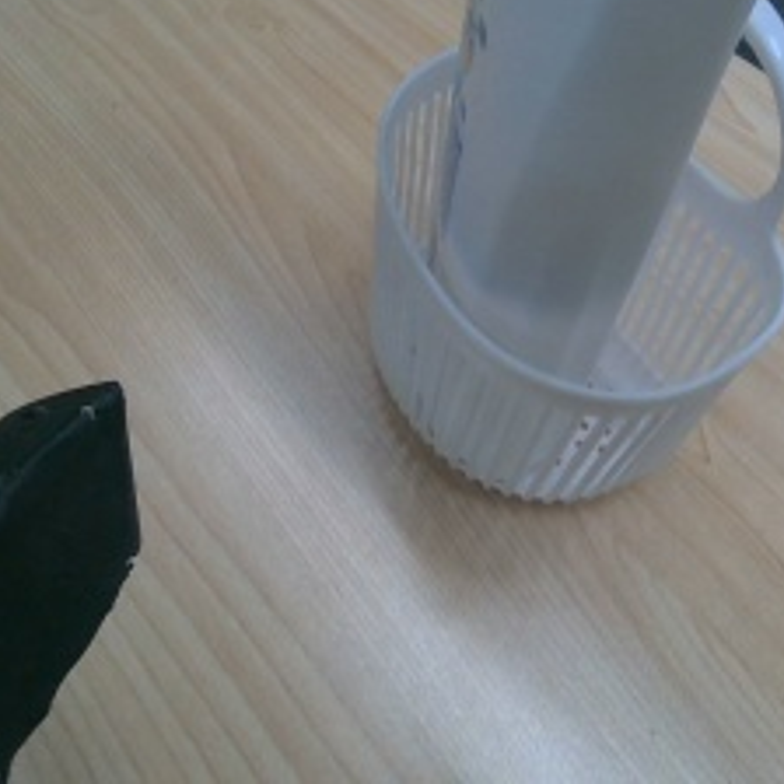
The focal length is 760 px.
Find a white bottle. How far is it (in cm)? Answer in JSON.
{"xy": [603, 22], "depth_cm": 12.5}
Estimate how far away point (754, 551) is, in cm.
25.9
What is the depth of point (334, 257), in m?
0.316
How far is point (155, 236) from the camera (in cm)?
31.5
